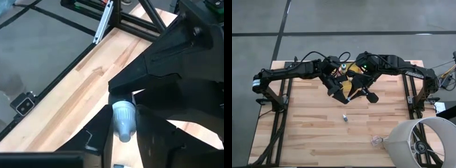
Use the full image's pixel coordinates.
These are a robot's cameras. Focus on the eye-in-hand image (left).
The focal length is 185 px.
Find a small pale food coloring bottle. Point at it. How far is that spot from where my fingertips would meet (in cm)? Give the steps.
Where the fingertips would meet: at (127, 114), depth ≈ 10.9 cm
Small pale food coloring bottle: at (123, 120), depth ≈ 10.4 cm
Forward = object depth - fingertip depth = 10.4 - 10.9 = -0.5 cm
Right of the fingertips ≈ -0.3 cm
Down from the fingertips ≈ 0.3 cm
Distance = √(forward² + right² + down²) = √((-0.5)² + (-0.3)² + 0.3²) = 0.7 cm
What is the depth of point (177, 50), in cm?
10.9
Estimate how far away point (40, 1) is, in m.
2.363
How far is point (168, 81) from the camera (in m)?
0.112
